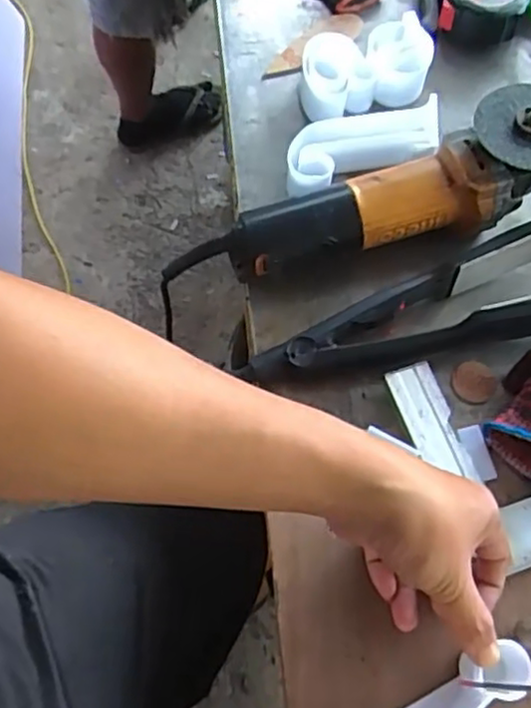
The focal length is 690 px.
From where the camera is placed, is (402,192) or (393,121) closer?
(402,192)

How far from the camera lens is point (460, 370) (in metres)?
0.532

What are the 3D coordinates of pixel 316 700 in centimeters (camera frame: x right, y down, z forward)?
(3.1, 20.7, 42.5)

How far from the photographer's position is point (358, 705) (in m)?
0.425

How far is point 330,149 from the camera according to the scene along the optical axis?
1.885 ft

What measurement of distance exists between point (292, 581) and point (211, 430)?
0.182m

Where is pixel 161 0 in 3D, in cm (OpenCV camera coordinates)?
(-15.8, -54.0, 103.4)

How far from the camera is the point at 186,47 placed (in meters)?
1.607

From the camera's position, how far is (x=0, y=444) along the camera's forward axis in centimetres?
27.1

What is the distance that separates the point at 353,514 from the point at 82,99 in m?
1.451

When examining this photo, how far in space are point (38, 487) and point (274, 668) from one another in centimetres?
95.2

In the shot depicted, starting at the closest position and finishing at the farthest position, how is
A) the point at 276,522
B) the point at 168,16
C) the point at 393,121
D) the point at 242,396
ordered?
the point at 242,396, the point at 276,522, the point at 393,121, the point at 168,16

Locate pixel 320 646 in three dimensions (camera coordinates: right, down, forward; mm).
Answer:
(34, 180, 436)

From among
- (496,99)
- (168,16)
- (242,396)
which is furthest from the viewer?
(168,16)

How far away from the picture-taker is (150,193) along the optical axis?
146.4 centimetres

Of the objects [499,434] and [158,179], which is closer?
[499,434]

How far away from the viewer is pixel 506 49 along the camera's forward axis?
68.1 centimetres

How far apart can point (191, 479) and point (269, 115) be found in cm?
42.1

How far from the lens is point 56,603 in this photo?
0.445 m

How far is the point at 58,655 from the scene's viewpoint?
430 mm

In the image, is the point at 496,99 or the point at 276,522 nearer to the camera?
the point at 276,522

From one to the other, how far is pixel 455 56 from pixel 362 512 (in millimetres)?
543
